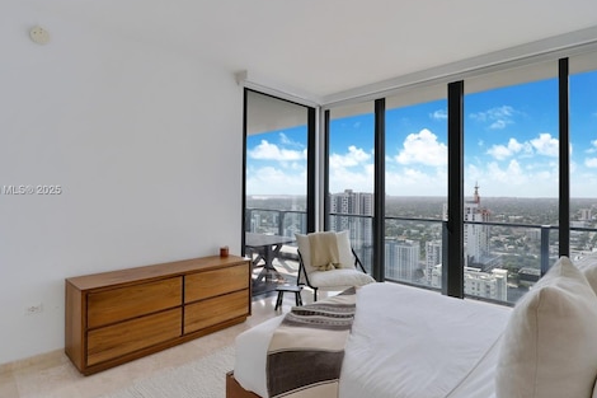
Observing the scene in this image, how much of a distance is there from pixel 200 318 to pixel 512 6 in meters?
3.59

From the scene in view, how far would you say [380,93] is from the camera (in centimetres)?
429

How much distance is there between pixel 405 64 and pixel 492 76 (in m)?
0.89

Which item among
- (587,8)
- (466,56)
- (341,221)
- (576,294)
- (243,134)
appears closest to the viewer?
(576,294)

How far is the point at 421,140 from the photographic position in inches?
162

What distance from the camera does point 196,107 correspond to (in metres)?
3.57

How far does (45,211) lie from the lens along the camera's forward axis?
8.84ft

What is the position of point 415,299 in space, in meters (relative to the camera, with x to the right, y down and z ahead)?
(0.81, 0.68, 2.35)

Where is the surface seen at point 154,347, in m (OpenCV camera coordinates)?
(-1.18, 1.21, 2.87)

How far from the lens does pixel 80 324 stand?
2505mm

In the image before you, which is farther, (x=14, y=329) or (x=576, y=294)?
(x=14, y=329)

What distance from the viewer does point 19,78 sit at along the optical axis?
2.56 metres

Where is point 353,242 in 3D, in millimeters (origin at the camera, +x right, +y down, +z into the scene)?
(770, 593, 4752)

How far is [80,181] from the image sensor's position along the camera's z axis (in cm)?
286

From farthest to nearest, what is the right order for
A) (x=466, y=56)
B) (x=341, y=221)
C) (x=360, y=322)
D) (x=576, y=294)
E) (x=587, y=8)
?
(x=341, y=221)
(x=466, y=56)
(x=587, y=8)
(x=360, y=322)
(x=576, y=294)

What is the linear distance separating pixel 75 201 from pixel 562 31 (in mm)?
4302

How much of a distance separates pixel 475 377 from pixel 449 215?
2.63 m

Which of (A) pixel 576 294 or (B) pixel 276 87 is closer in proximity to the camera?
(A) pixel 576 294

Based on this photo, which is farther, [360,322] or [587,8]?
[587,8]

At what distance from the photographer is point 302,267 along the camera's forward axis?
12.6 ft

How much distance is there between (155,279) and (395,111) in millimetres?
3355

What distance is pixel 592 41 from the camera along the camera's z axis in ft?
9.13

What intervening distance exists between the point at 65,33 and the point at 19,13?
0.29m
